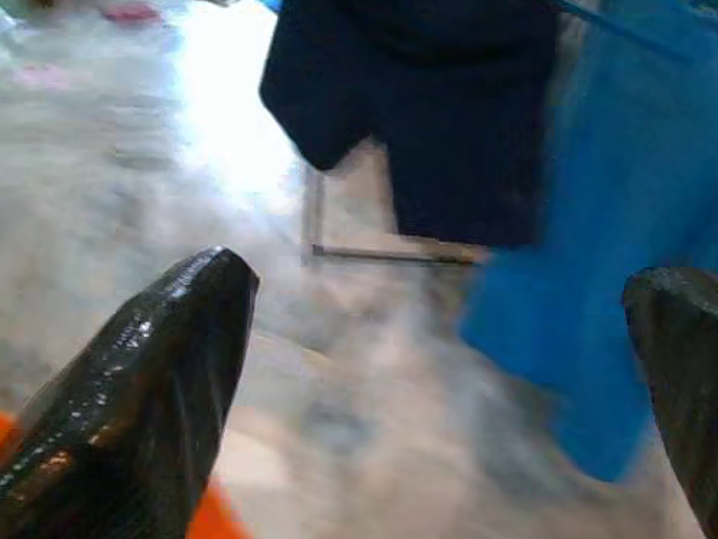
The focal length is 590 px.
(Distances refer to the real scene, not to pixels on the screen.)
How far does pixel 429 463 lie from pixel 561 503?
0.209 metres

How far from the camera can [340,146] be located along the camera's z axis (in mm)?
770

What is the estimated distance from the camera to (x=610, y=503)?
886mm

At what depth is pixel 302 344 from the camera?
1.083 metres

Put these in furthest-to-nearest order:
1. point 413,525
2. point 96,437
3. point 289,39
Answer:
point 413,525
point 289,39
point 96,437

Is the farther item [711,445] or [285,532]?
[285,532]

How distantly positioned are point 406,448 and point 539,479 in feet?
0.705

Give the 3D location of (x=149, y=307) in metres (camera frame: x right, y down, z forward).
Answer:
(-0.027, 0.005, 0.076)

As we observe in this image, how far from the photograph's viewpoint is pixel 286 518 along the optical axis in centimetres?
85.4

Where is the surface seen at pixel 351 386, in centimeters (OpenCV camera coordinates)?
(-1.2, 20.3, 102.1)

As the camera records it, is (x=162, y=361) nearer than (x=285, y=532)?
Yes

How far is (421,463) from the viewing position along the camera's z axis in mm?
919

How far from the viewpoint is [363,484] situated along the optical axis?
0.892 meters

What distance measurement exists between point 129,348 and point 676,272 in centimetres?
8.3

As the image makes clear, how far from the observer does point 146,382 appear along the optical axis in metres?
0.066

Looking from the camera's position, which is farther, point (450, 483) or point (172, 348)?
point (450, 483)

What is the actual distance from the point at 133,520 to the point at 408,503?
875 mm

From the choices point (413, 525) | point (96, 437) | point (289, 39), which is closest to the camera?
point (96, 437)

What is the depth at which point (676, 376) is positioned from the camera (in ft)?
0.278

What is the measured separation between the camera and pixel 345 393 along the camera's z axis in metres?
1.010

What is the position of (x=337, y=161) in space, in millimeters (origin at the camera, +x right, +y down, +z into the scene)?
(-29, -148, 798)

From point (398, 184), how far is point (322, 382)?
0.457 meters
